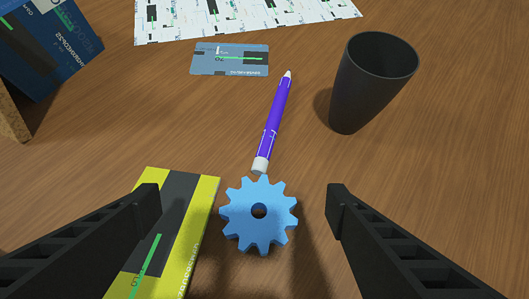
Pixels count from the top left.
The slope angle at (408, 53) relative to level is 89°.
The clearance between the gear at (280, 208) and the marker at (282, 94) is 0.005 m.
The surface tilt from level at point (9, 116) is 90°.
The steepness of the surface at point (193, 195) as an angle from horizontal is 12°.
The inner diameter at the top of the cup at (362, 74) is 0.047 m.
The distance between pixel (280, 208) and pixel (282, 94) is 0.112 m.
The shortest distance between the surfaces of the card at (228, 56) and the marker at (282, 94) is 0.018 m.
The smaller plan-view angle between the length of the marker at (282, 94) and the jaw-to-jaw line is 75°.
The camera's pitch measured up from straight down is 30°.
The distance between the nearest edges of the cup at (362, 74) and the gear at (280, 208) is 0.075 m.
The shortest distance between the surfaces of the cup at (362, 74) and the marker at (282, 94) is 0.041 m.
